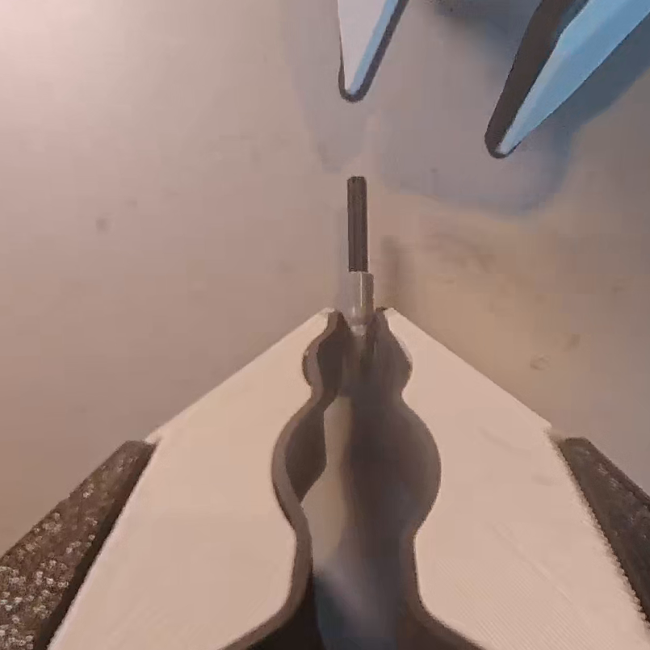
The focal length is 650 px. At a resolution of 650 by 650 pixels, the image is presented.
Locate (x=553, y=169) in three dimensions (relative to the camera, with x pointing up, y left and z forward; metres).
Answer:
(0.037, -0.058, 0.163)

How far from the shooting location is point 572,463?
0.289ft

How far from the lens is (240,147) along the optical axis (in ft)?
0.55

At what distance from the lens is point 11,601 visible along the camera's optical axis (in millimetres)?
72

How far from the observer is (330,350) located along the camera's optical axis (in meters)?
0.12

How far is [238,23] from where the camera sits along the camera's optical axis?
0.575 feet

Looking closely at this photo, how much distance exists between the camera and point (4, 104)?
173 mm

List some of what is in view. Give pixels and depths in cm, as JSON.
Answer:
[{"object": "thin black axle", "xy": [356, 227], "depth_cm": 15.0}]

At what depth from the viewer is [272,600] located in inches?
2.77

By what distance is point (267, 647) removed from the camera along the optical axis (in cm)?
6.6
